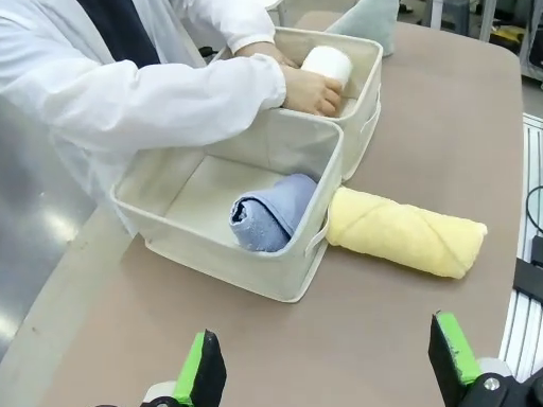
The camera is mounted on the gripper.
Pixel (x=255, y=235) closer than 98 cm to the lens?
Yes

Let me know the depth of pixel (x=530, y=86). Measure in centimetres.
It's roughly 199.7 cm from the lens.

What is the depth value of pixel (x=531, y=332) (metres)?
The camera is 0.556 m from pixel (x=531, y=332).

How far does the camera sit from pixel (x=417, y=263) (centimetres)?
49.0 cm.

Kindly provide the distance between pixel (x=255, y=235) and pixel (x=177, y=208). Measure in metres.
It's about 0.284 m.

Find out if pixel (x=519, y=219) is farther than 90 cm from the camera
No

